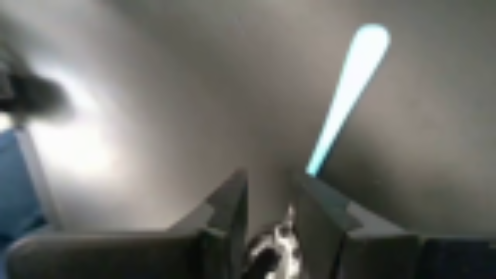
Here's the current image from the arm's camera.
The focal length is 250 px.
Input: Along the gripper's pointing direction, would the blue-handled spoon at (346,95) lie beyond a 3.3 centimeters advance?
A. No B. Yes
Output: B.
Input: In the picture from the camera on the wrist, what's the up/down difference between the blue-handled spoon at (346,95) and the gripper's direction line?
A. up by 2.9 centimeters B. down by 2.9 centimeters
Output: A.
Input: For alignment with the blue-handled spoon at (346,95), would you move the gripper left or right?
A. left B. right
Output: B.
